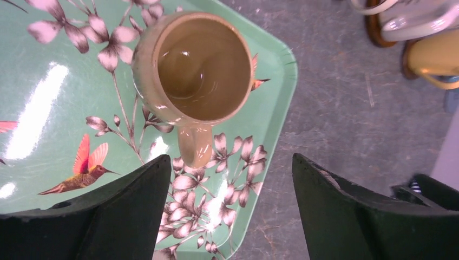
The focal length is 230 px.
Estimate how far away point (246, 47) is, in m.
0.19
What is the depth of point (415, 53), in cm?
44.6
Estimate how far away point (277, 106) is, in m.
0.33
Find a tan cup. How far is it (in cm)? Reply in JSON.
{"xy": [193, 66], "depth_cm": 25.4}
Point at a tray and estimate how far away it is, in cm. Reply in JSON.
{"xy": [72, 110], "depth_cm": 21.8}
